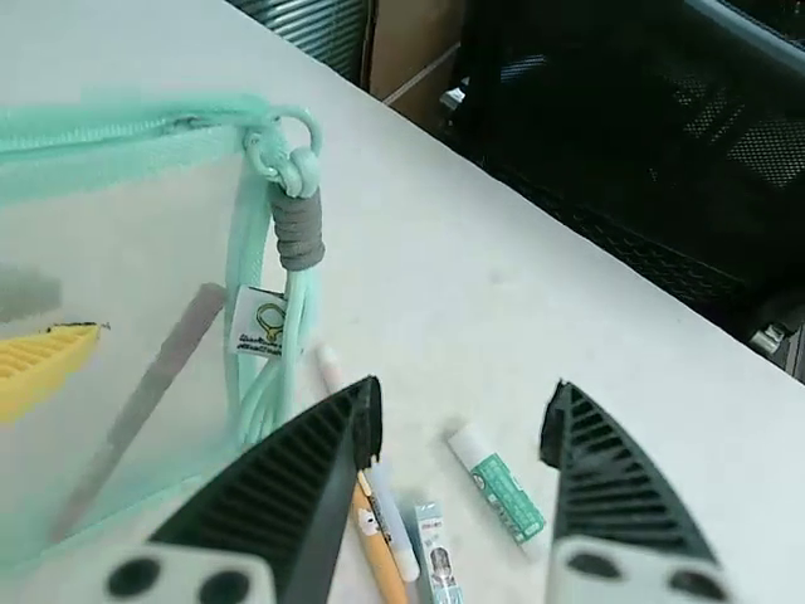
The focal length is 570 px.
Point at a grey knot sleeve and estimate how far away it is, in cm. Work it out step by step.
Position in the image: (298, 227)
Opposite edges: (274, 230), (320, 226)
Apparent span = sqrt((320 - 274)**2 + (230 - 226)**2) = 46 px
Actual span ~ 1.6 cm
Depth = focal length * actual span / apparent span = 570 * 1.6 / 46 = 19.8 cm
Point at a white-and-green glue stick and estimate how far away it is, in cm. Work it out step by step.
Position in the image: (497, 483)
Opposite edges: (484, 496), (513, 476)
Apparent span = sqrt((513 - 484)**2 + (496 - 476)**2) = 35 px
Actual span ~ 2.0 cm
Depth = focal length * actual span / apparent span = 570 * 2.0 / 35 = 32.6 cm
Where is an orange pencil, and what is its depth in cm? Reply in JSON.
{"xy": [379, 548], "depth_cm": 29.2}
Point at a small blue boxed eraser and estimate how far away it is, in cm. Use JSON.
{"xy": [434, 568], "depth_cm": 28.6}
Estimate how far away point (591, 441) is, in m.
0.112
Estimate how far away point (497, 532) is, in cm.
32.2
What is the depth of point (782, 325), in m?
0.637
